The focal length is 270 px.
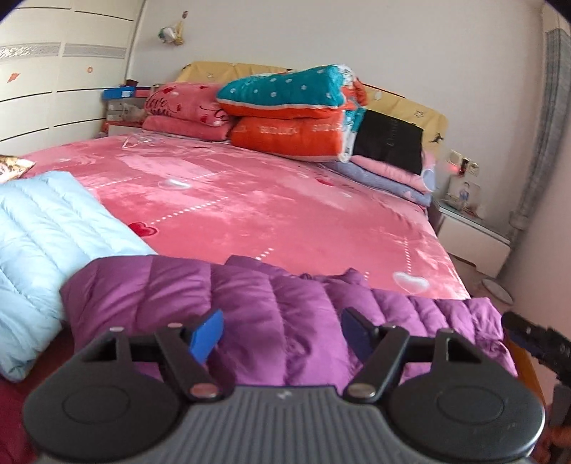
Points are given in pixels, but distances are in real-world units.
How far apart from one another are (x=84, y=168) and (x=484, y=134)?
203.2 centimetres

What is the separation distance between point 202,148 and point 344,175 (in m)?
0.661

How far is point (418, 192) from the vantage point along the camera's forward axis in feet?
3.695

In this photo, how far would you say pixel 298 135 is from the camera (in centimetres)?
108.5

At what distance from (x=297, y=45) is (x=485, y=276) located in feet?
6.029

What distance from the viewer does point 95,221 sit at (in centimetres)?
27.3

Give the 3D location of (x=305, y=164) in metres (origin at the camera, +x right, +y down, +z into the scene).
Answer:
(0.115, -0.397, 1.183)

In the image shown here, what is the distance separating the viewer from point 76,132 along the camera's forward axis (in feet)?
5.213

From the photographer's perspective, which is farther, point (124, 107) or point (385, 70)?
point (124, 107)

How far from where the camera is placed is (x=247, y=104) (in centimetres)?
109.2

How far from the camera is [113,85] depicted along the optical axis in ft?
5.596

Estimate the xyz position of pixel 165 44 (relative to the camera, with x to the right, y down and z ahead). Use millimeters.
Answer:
(-971, -1741, 1580)

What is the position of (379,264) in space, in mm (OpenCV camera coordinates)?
(197, 28, 506)

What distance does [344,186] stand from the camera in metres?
1.034

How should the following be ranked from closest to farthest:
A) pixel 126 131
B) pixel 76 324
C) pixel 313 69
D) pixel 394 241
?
pixel 76 324 < pixel 394 241 < pixel 313 69 < pixel 126 131

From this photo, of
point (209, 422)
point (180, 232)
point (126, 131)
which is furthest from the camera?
point (126, 131)

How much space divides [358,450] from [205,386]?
42 mm

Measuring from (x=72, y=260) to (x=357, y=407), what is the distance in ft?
0.921

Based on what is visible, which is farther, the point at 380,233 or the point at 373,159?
the point at 373,159

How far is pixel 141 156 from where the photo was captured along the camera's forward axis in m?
0.797

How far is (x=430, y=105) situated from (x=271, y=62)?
1071mm

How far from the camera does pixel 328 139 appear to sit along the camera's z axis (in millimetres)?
1036
